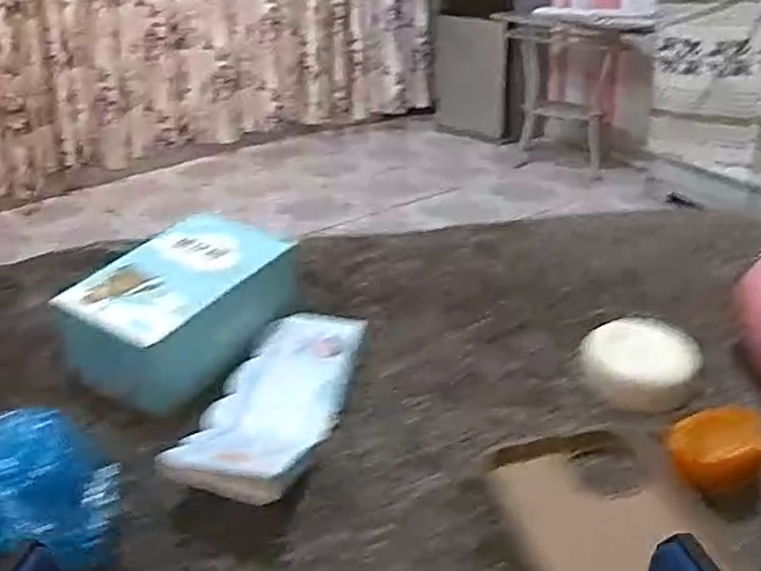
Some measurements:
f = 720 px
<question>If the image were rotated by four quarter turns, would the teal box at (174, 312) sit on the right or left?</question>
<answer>left</answer>
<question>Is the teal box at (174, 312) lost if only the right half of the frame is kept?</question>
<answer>yes</answer>
